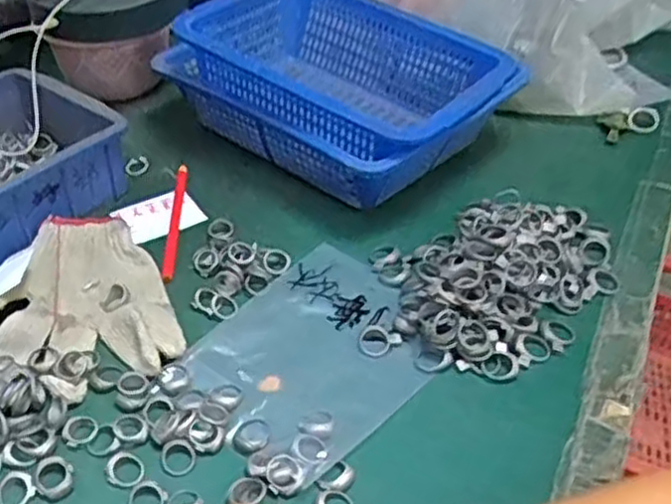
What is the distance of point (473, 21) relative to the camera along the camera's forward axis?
0.923 metres

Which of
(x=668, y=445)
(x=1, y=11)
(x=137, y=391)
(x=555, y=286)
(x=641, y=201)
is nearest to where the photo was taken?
(x=137, y=391)

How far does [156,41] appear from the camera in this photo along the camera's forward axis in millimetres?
801

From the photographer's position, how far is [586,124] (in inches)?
30.74

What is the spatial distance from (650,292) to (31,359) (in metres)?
0.463

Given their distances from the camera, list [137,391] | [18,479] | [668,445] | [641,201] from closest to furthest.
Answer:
1. [18,479]
2. [137,391]
3. [641,201]
4. [668,445]

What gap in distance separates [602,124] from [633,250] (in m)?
0.196

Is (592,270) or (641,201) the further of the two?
(641,201)

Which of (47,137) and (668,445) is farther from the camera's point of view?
(668,445)

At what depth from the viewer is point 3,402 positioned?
473 mm

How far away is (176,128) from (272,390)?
1.215ft

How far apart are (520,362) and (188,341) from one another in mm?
233

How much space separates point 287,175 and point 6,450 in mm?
365

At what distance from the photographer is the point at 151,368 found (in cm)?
50.7

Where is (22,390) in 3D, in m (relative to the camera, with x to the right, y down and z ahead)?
(-0.207, 0.091, 0.477)

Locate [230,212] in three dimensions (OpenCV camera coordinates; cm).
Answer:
(-9.3, -3.5, 67.2)

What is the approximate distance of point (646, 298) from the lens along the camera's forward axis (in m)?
0.593

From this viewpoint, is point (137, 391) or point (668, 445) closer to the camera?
point (137, 391)

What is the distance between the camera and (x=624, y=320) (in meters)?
0.572

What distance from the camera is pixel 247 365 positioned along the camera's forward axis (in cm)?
52.6

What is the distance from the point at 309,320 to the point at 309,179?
0.181 meters

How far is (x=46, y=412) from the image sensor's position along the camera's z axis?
0.478 m

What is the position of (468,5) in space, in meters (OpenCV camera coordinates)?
(0.148, -0.278, 0.902)
